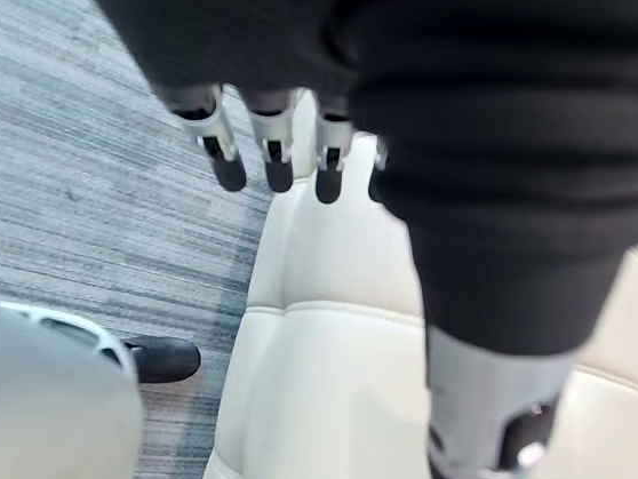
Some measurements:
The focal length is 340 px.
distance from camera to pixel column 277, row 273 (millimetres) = 420
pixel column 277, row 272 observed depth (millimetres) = 420
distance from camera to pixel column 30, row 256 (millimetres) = 453
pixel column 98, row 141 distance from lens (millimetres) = 516
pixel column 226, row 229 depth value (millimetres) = 575
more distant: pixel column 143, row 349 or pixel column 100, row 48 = pixel column 100, row 48
